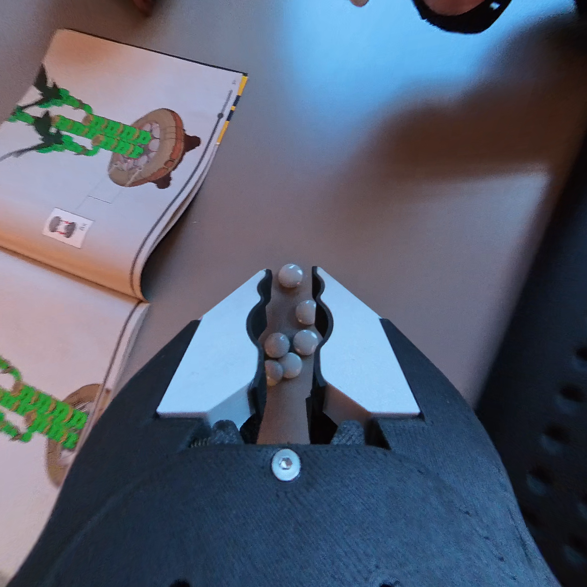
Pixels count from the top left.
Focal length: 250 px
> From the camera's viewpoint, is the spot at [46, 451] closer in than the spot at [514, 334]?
no
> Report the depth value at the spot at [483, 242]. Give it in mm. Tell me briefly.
Close to 157 mm.
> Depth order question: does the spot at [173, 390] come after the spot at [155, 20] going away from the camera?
no
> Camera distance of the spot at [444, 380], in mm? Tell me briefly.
Roughly 71 mm from the viewpoint.
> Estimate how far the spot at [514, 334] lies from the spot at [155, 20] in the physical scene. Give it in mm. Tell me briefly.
~350 mm
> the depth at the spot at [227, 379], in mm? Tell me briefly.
72 mm from the camera.
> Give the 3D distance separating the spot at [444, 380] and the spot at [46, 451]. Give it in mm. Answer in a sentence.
I'd say 248 mm.
